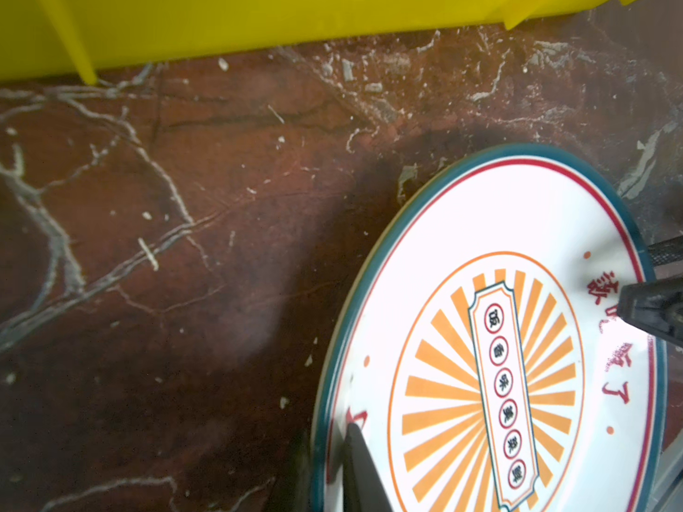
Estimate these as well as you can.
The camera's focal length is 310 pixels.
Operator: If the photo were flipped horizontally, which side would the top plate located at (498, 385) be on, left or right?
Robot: left
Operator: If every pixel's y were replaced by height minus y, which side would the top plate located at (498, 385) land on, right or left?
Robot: right
